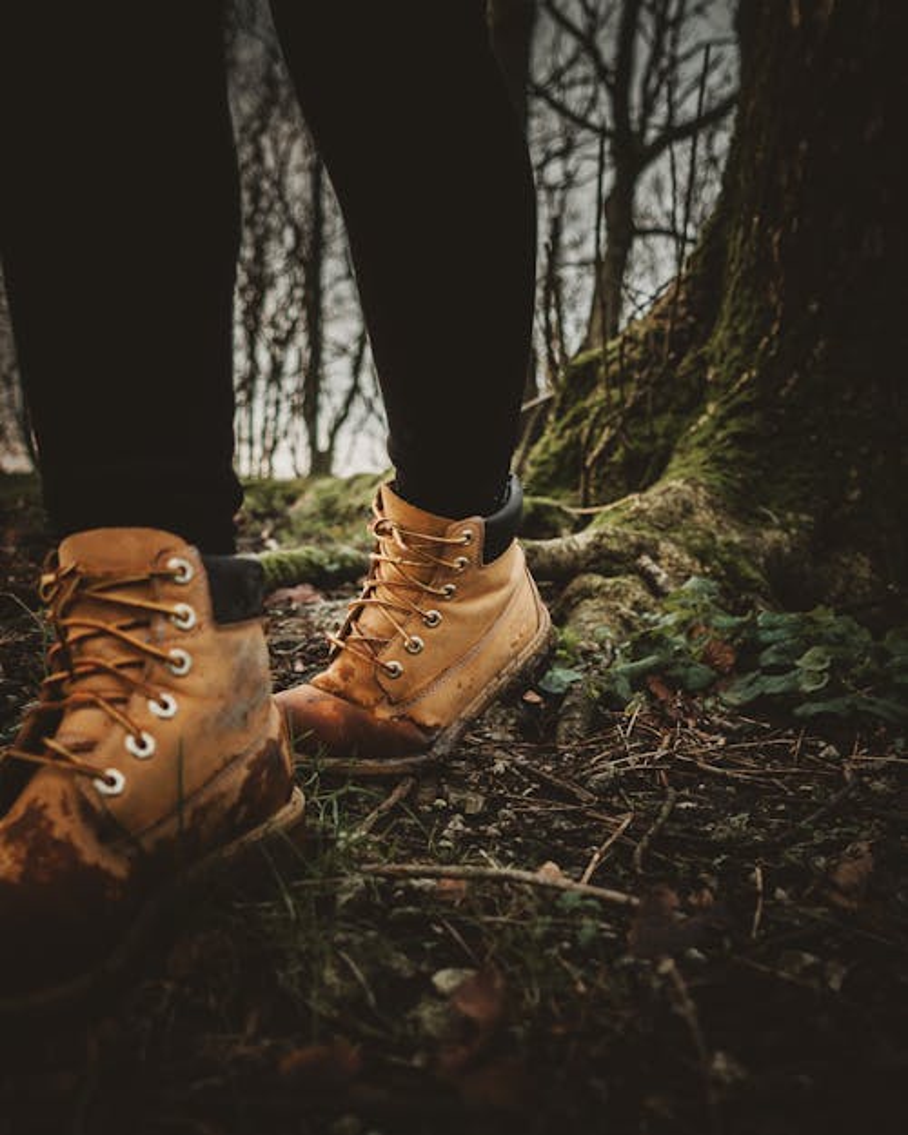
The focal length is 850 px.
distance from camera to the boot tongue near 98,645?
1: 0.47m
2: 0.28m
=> 1
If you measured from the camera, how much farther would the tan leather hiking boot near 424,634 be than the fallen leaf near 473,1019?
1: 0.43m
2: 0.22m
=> 2
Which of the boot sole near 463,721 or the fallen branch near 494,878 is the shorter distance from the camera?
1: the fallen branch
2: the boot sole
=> 1
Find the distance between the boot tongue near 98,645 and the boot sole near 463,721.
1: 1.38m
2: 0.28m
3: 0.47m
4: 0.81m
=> 2
